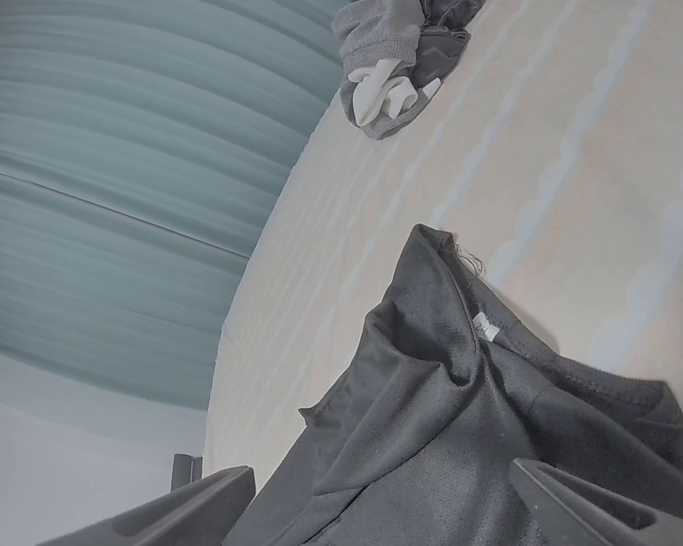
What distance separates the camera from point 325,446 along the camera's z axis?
0.676ft

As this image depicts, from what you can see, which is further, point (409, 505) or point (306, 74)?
point (306, 74)

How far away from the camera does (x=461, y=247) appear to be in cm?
18.0

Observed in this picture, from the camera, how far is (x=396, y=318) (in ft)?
0.609

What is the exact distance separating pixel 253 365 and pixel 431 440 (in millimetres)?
511

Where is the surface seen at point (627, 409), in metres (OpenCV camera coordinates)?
(0.098, 0.042, 0.059)

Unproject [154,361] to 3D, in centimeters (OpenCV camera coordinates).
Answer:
(-148.2, 62.8, 192.6)

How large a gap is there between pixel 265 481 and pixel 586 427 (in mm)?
402

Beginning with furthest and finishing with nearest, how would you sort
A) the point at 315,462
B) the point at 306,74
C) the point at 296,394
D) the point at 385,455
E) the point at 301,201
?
the point at 306,74 > the point at 301,201 > the point at 296,394 > the point at 315,462 > the point at 385,455

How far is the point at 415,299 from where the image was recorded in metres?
0.179

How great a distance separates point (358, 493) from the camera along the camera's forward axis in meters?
0.150

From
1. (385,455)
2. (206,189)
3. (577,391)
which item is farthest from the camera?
(206,189)

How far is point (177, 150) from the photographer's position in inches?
53.75

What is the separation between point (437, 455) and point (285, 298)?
0.426 meters

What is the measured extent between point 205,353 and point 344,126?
6.394 ft

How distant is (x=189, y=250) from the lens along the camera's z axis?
1.629 m

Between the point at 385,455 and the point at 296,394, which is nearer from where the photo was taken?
the point at 385,455

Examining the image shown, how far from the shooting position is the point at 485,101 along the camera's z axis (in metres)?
0.215

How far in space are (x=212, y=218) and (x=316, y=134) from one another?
837 millimetres

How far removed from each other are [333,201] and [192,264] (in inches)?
59.33

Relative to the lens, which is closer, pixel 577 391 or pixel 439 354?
pixel 577 391

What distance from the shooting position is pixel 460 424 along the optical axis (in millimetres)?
114

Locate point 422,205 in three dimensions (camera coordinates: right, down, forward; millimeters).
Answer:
(69, -60, 240)
